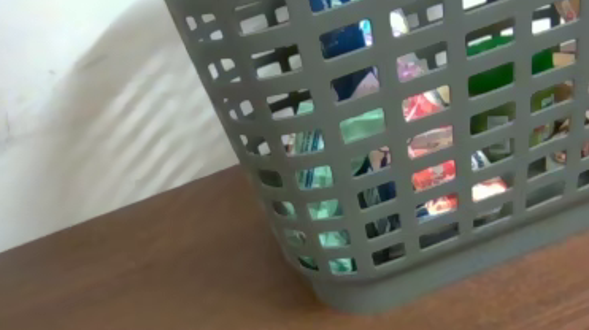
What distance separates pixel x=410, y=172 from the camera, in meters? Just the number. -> 0.293
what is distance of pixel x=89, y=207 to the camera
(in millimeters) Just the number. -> 603
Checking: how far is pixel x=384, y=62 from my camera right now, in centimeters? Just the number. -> 25.9
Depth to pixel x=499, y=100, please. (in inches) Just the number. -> 11.3
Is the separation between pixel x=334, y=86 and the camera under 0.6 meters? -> yes
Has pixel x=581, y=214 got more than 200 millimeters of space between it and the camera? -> yes
